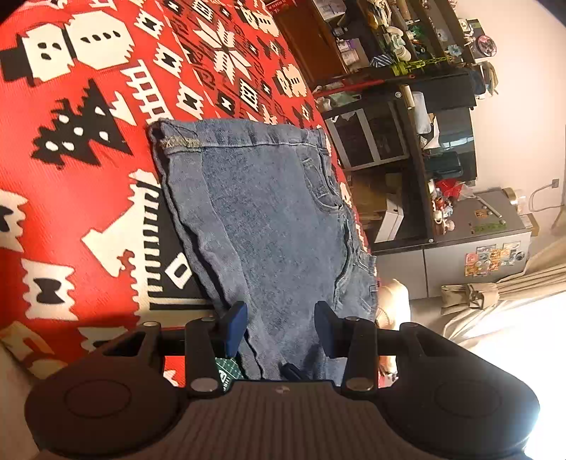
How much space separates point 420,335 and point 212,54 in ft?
0.962

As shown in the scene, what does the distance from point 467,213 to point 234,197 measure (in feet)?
6.270

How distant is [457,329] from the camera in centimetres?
145.9

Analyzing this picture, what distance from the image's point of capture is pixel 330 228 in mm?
368

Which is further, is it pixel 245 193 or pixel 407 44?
pixel 407 44

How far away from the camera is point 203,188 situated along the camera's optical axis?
0.594 feet

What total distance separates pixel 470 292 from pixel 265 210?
177.8 centimetres

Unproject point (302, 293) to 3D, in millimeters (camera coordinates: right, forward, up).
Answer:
(21, 285, -51)

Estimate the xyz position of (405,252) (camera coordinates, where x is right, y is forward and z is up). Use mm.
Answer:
(798, 1599, -40)

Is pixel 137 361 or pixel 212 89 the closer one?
pixel 137 361

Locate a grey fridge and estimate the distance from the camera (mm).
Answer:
(485, 244), 1338 mm

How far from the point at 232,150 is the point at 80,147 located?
0.427 ft

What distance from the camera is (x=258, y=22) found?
31.4 cm

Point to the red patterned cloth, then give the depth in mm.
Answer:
(71, 198), 101 mm

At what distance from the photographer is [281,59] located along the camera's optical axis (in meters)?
0.369

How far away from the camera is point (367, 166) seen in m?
1.693

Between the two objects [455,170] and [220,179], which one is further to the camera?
[455,170]

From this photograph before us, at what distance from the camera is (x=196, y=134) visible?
0.174 meters

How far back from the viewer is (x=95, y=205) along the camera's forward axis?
0.114m
